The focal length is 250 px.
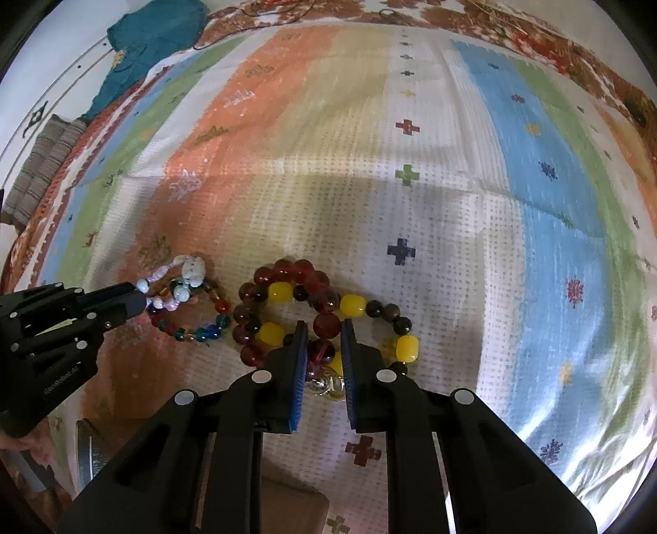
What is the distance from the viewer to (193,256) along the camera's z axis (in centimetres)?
15.3

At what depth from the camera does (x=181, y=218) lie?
0.182 m

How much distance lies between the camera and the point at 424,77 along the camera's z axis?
20.6 cm

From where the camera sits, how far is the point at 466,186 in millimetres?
149

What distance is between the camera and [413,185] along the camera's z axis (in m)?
0.155

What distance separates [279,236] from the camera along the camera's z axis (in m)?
0.160

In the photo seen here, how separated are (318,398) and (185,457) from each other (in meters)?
0.089

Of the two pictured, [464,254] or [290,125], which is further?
[290,125]

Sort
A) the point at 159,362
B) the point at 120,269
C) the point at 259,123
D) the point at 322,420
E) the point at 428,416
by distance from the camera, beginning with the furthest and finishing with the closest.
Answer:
the point at 259,123 → the point at 120,269 → the point at 159,362 → the point at 322,420 → the point at 428,416

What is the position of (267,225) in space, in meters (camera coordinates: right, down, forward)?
(-0.040, -0.029, 0.164)

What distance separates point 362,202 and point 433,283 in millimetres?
67

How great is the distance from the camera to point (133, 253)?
0.578ft

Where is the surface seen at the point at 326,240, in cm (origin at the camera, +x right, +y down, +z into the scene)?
(-0.1, -1.8, 15.3)

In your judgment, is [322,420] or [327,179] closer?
[322,420]

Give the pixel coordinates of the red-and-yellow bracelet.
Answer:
(283, 292)

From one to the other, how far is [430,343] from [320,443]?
3.20 inches

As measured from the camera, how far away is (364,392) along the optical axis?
74mm

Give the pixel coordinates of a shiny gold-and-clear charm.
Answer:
[329, 384]
